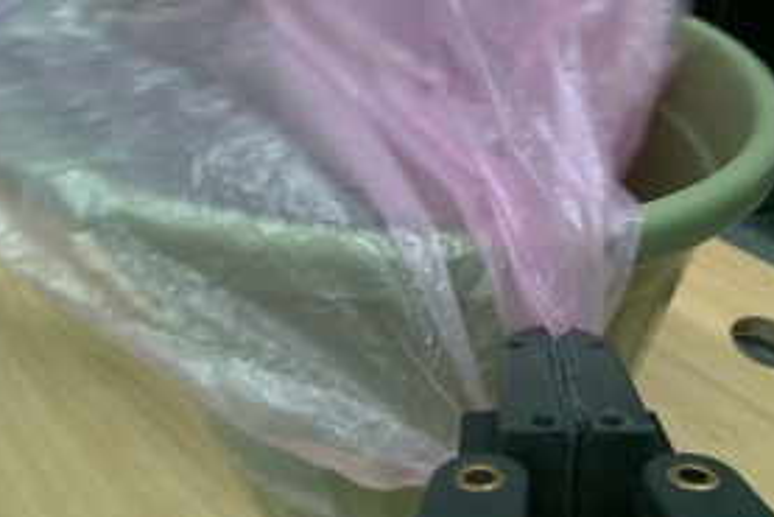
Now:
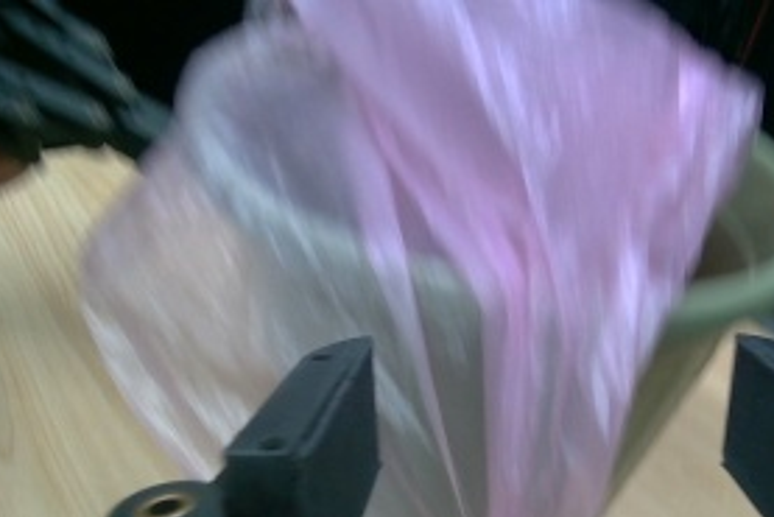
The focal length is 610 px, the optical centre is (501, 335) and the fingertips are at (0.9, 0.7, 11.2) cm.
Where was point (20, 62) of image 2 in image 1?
out of view
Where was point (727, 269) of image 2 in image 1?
[689, 183]
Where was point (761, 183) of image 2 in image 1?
[716, 78]
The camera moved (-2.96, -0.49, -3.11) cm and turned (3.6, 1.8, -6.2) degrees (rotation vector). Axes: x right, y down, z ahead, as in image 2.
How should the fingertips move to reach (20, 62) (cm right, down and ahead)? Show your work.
Same point in image 1: out of view, so can't triangulate
Depth ≈ 24.3 cm
Right of the camera ≈ -19.4 cm
Down from the camera ≈ -11.0 cm
Offset = (right, down, depth) - fingertips = (-19.4, -11.0, 24.3) - (0.9, 0.7, 11.2) = (-20.3, -11.7, 13.1) cm
If I closed now, would that point be between the fingertips? no
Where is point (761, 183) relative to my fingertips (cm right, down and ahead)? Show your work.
Same point in image 1: (716, 78)
Lens distortion: small
With the camera's turn undone = (716, 78) rotated by (-3.6, -1.8, 6.2) degrees = (714, 147)
Disparity in x = 714 - 761 = -47 px
Pixels from centre = 714 - 501 = 213 px
Depth = (focal length * move right - pixels from centre * move ahead) / disparity = (610 * (-2.96) - 213 * (-3.11)) / (-47) = (-1805.6 - (-662.43)) / (-47) = -1143.17 / (-47) = 24.3 cm
Right of the camera = (x - centre x) * depth / focal length = (761 - 501) * 24.3 / 610 = 10.4 cm
Down from the camera = (y - centre y) * depth / focal length = (183 - 335) * 24.3 / 610 = -6.1 cm
Offset = (right, down, depth) - fingertips = (10.4, -6.1, 24.3) - (0.9, 0.7, 11.2) = (9.5, -6.8, 13.1) cm
If I closed now, would that point be between the fingertips? no
